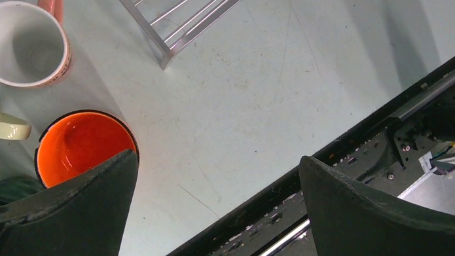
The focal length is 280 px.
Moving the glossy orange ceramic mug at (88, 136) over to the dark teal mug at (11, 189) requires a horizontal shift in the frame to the left.
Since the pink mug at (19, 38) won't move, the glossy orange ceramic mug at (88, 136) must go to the left in the image to meet it.
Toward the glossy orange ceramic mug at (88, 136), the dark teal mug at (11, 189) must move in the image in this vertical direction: up.
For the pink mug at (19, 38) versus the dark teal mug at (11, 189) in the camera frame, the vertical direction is up.
